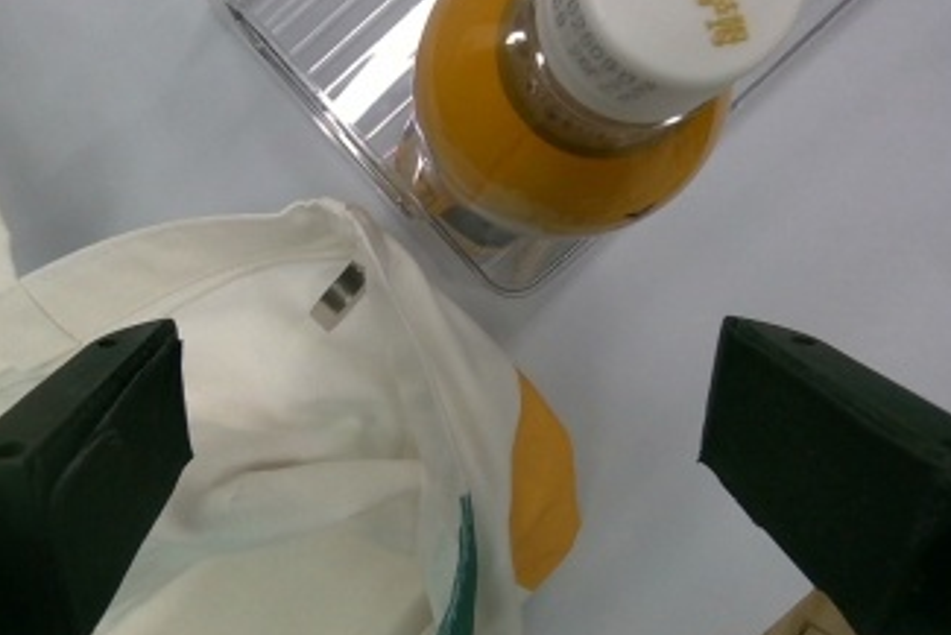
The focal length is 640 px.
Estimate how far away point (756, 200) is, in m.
0.25
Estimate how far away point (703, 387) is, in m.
0.25
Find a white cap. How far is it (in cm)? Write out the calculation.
Position in the image: (656, 24)
Opposite edges: (542, 40), (779, 40)
Apparent size = 779 − 542 = 237 px
Real size ≈ 2.8 cm
Depth = focal length × real size / apparent size = 640 × 2.8 / 237 = 7.6 cm
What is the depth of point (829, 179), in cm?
24.9
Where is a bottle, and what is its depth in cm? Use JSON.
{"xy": [586, 54], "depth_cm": 8.1}
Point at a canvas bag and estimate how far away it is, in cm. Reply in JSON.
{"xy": [367, 522], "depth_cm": 17.9}
